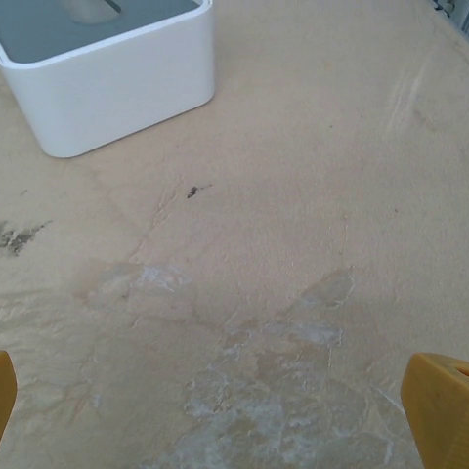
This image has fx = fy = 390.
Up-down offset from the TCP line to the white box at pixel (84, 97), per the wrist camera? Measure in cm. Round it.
4 up
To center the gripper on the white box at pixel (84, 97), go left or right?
left
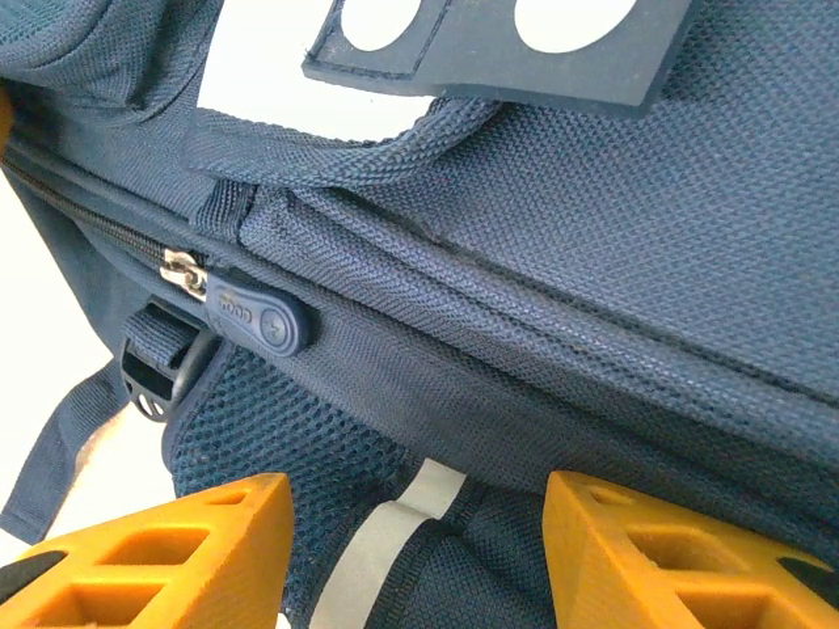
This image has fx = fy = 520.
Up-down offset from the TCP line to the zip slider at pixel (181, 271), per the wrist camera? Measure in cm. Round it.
2 up
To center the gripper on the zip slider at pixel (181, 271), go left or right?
left
